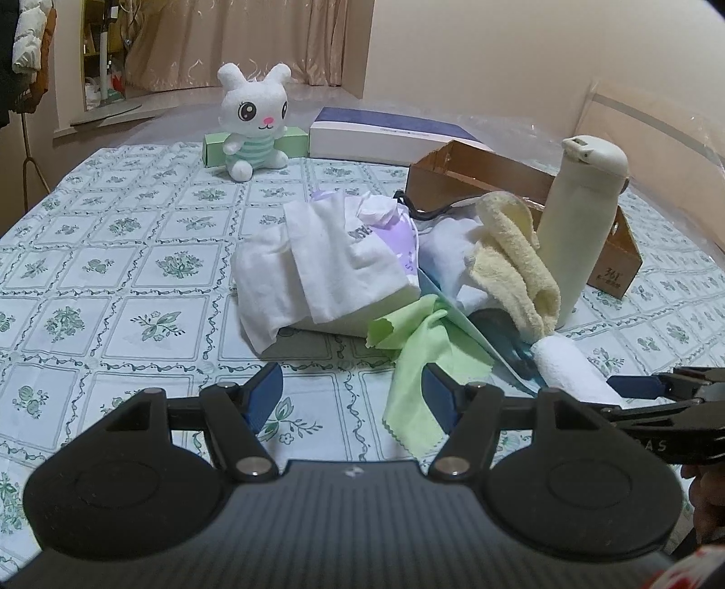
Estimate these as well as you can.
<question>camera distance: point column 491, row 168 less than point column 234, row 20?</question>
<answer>Yep.</answer>
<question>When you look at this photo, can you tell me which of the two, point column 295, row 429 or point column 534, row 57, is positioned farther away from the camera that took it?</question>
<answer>My answer is point column 534, row 57.</answer>
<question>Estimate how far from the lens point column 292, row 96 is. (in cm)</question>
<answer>Somewhere near 130.2 centimetres.</answer>
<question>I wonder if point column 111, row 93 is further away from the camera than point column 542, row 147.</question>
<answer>Yep.</answer>
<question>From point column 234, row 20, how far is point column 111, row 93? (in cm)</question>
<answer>I get 81.1 centimetres.</answer>
